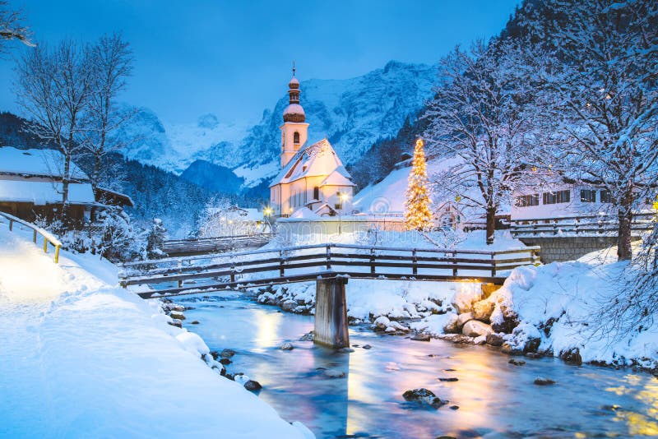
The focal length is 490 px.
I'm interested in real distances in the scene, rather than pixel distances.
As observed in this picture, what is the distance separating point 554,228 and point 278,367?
18.3m

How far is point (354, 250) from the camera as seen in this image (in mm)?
34312

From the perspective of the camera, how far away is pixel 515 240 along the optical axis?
30.5 m

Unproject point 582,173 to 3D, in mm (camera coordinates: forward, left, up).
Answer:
(18656, -9686, 1742)

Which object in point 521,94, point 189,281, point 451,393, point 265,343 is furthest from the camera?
point 189,281

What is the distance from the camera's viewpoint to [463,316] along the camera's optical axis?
21797mm

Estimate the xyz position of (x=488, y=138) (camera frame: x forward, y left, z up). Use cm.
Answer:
(2895, -948, 480)

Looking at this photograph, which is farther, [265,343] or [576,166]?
[265,343]

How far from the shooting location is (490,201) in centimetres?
2922

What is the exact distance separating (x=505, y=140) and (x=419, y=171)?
12.1 metres

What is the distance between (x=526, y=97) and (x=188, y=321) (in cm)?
2092

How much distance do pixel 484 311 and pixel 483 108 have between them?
49.6 ft

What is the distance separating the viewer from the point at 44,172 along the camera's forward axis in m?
40.3

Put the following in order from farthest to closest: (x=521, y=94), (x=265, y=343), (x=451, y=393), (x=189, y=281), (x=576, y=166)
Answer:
(x=189, y=281)
(x=521, y=94)
(x=265, y=343)
(x=576, y=166)
(x=451, y=393)

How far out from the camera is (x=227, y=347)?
19297 mm

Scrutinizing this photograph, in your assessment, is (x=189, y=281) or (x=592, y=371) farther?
(x=189, y=281)

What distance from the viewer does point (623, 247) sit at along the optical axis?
18297mm

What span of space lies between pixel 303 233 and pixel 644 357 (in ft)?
121

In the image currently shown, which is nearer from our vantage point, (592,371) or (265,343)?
(592,371)

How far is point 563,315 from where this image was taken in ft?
59.1

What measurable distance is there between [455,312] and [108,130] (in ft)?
76.2

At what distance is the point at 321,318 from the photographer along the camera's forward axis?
19.6 metres

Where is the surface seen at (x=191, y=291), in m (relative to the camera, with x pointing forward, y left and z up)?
(17.33, 4.88, -2.55)
